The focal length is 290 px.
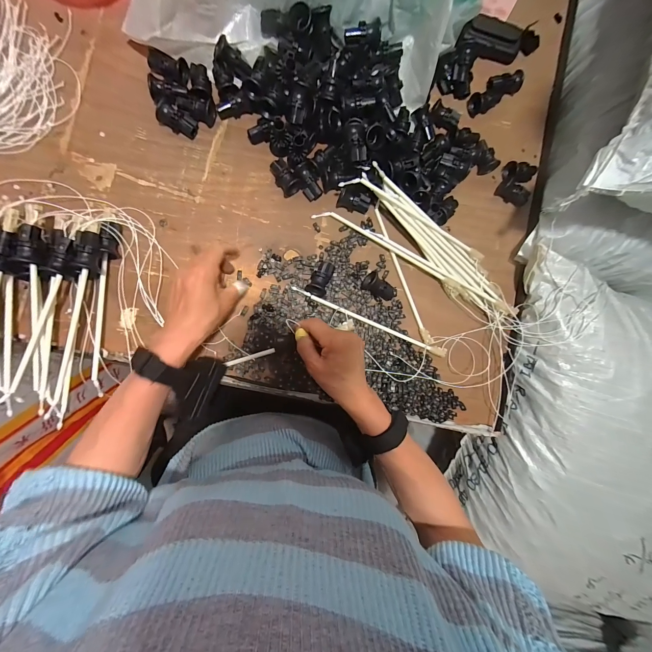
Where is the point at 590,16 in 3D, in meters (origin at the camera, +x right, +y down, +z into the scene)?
(0.458, -0.536, 0.502)

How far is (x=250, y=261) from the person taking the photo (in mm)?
417

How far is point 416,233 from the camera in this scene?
43.3 centimetres

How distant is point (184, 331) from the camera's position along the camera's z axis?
0.31m

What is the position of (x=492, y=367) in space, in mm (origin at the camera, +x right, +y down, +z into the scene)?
(264, 66, 459)

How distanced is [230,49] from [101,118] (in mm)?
196

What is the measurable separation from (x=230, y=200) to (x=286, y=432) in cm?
33.9

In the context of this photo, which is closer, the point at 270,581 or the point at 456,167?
the point at 270,581

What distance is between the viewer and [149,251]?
0.39 metres

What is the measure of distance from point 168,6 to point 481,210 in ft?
1.62

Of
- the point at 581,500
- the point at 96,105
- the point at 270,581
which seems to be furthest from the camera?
the point at 581,500

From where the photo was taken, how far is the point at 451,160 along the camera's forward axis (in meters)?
0.45

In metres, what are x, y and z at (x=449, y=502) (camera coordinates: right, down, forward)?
(0.143, 0.205, 0.337)

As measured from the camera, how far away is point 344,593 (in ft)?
0.60

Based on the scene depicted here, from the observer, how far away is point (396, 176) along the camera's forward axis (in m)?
0.41

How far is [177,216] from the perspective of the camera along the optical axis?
404 mm

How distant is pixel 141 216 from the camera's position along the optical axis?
0.40 m

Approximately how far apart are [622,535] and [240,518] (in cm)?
56.9

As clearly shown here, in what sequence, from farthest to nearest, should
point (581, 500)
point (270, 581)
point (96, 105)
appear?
point (581, 500) > point (96, 105) > point (270, 581)

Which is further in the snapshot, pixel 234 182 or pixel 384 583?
pixel 234 182

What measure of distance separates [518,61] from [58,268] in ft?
2.43

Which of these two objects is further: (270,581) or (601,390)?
(601,390)

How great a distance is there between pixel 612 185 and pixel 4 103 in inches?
28.71
